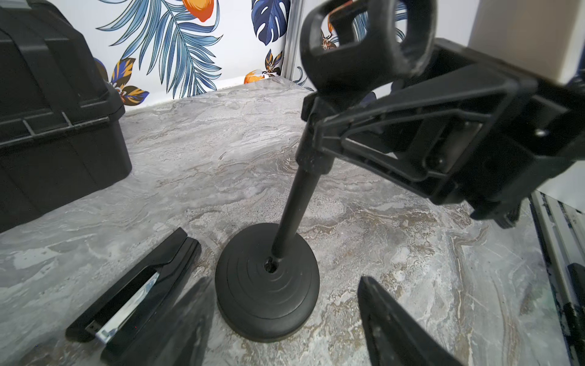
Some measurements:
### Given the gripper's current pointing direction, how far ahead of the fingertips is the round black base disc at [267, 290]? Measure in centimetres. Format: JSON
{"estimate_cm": 7.2}

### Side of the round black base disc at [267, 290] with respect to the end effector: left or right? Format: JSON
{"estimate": "left"}

